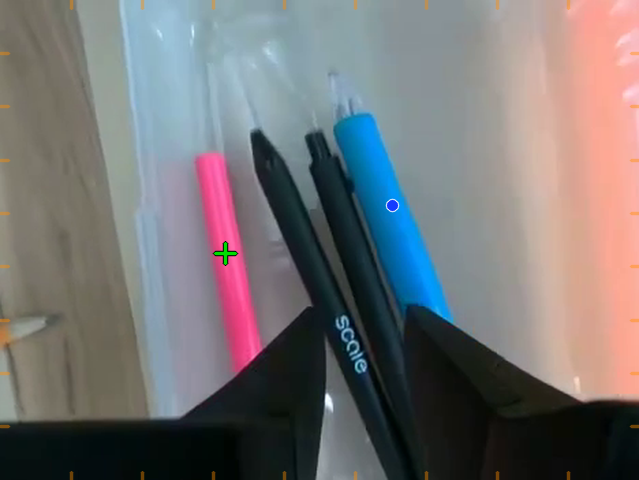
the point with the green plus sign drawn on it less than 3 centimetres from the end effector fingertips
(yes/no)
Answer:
No
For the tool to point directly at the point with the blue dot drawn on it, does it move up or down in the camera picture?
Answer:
up
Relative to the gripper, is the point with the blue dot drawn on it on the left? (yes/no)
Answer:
No
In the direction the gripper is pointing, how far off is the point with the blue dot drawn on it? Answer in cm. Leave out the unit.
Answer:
3.1
